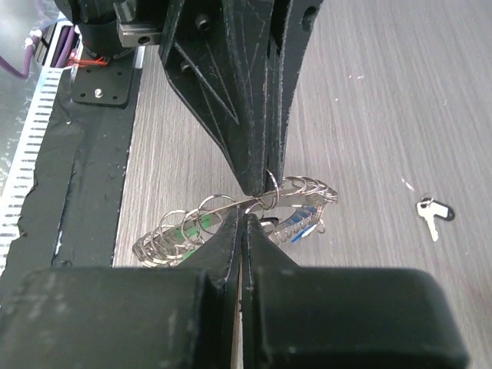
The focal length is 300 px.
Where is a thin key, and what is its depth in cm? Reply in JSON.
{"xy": [424, 209], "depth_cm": 39.6}
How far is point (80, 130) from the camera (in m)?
0.371
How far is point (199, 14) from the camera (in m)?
0.122
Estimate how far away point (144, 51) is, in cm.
43.3
